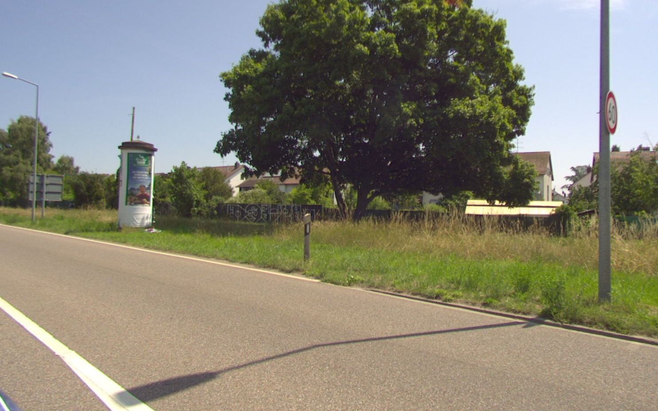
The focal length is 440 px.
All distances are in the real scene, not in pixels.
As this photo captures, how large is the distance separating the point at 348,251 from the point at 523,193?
17.2 metres

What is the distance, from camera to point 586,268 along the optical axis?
320 inches

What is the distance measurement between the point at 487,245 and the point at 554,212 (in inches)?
820

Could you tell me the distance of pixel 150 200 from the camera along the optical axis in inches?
858

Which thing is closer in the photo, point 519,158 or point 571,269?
point 571,269

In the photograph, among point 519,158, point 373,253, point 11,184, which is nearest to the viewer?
point 373,253

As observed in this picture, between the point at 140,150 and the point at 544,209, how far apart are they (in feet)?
83.1

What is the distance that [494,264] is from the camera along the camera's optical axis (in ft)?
31.8

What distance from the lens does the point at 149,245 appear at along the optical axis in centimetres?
1447

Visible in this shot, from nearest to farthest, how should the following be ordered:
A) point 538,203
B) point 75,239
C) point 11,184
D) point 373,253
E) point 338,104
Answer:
1. point 373,253
2. point 75,239
3. point 338,104
4. point 538,203
5. point 11,184

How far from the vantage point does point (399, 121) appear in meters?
19.2

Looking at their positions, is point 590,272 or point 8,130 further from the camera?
point 8,130

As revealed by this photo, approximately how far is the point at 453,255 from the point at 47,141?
80.9 m

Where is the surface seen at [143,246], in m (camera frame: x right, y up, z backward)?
(-5.82, -1.27, -14.39)

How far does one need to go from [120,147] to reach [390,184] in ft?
48.7

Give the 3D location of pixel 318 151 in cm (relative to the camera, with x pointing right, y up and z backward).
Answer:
(-74, 406, -3400)

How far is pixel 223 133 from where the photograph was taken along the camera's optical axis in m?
26.0

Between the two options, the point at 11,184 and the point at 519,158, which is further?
the point at 11,184

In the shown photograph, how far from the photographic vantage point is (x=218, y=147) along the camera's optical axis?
86.6 feet

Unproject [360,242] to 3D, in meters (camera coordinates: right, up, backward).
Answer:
(1.01, -1.15, -13.98)

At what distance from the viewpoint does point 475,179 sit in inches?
1027

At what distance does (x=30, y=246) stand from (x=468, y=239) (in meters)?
14.2

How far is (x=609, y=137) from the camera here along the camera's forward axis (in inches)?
228
